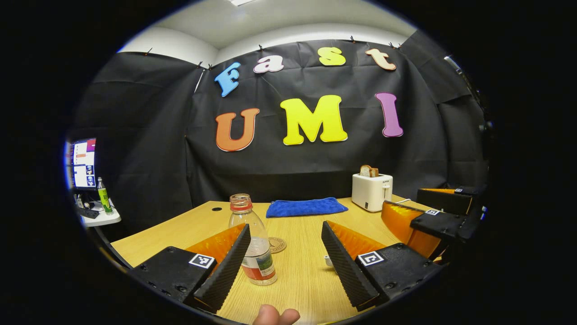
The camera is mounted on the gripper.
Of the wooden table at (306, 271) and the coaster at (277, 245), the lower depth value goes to the wooden table.
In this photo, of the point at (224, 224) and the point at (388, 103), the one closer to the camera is the point at (224, 224).
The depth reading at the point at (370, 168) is 537 mm.
